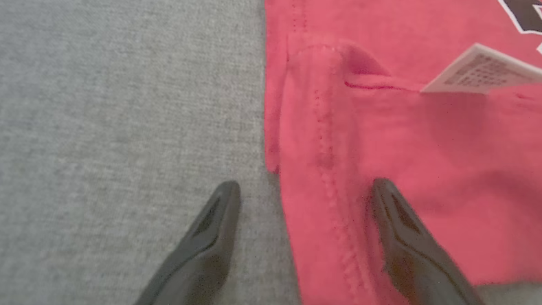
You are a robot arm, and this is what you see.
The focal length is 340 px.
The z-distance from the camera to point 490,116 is eleven centimetres.
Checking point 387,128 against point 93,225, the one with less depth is point 93,225.
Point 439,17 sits sixteen centimetres from the camera.
